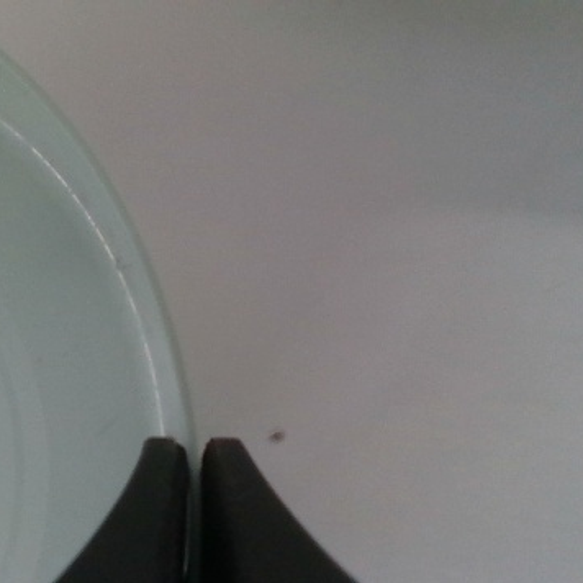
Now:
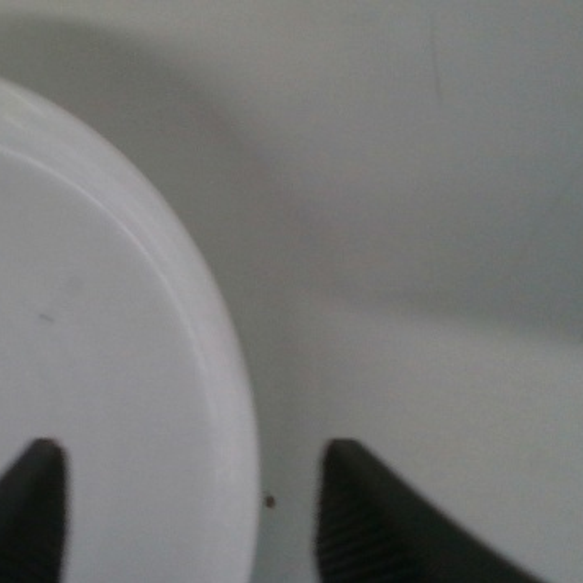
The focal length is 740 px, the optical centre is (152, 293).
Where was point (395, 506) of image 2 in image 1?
on the gripper
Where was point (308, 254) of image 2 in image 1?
[313, 187]
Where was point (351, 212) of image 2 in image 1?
[354, 144]
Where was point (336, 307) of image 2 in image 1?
[340, 237]
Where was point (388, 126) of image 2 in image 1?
[390, 58]
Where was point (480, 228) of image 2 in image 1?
[480, 155]
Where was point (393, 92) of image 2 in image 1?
[395, 23]
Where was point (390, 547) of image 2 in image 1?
on the gripper
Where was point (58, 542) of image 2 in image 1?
on the gripper
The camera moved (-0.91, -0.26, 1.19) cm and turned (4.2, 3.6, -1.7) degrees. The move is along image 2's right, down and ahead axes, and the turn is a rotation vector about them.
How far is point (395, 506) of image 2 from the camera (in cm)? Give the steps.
Match in image 1: it moves with the camera, so can't triangulate
Depth ~ 9.2 cm
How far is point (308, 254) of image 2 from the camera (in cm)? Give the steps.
Match in image 1: (313, 187)
Lens distortion: small
Corrected for the turn = (313, 187) rotated by (-4.2, -3.6, 1.7) degrees = (266, 247)
Disparity in x = 266 - 308 = -42 px
Pixels from centre = 266 - 152 = 114 px
Depth = (focal length * move right - pixels from centre * move ahead) / disparity = (740 * (-0.91) - 114 * 1.19) / (-42) = (-673.4 - 135.66) / (-42) = -809.06 / (-42) = 19.3 cm
